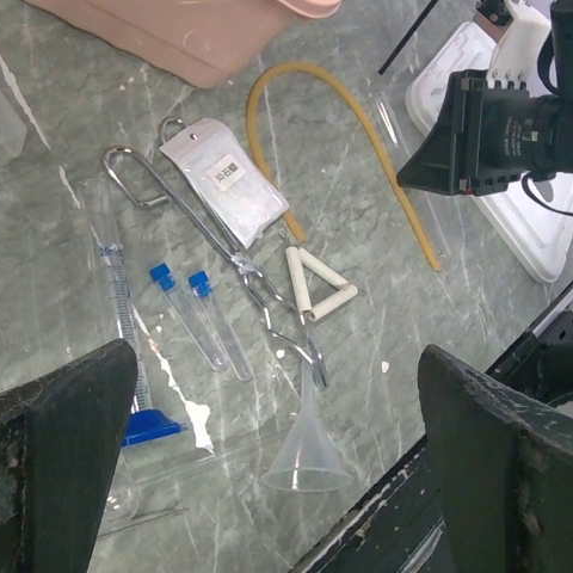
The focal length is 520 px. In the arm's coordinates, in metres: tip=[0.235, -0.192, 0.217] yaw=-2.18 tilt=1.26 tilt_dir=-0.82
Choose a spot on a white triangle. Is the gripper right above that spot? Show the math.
White triangle: at (302, 262)
Going straight down, the gripper lands at: (99, 401)
Error right in the picture ≈ 0.144 m
Error up in the picture ≈ 0.119 m
Picture right, in the arm's axes = (cos(yaw), sin(yaw)) = (cos(-2.18), sin(-2.18)) = (-0.572, -0.820)
Picture up, in the arm's axes = (-sin(yaw), cos(yaw)) = (0.820, -0.572)
Move = error right × picture right + error up × picture up = 0.144 × (-0.572, -0.820) + 0.119 × (0.820, -0.572) = (0.015, -0.186) m
Goal = tip + move = (0.235, -0.192) + (0.015, -0.186) = (0.250, -0.378) m
Length of the move = √(0.015² + (-0.186)²) = 0.187 m
Lined up (within 0.02 m)? 0.187 ≥ 0.02, so no
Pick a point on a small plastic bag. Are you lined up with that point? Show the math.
Small plastic bag: at (232, 185)
Going straight down, the gripper lands at: (99, 401)
Error right in the picture ≈ 0.074 m
Error up in the picture ≈ 0.164 m
Picture right, in the arm's axes = (cos(yaw), sin(yaw)) = (cos(-2.18), sin(-2.18)) = (-0.572, -0.820)
Picture up, in the arm's axes = (-sin(yaw), cos(yaw)) = (0.820, -0.572)
Move = error right × picture right + error up × picture up = 0.074 × (-0.572, -0.820) + 0.164 × (0.820, -0.572) = (0.092, -0.154) m
Goal = tip + move = (0.235, -0.192) + (0.092, -0.154) = (0.327, -0.346) m
Length of the move = √(0.092² + (-0.154)²) = 0.179 m
Lined up (within 0.02 m)? 0.179 ≥ 0.02, so no
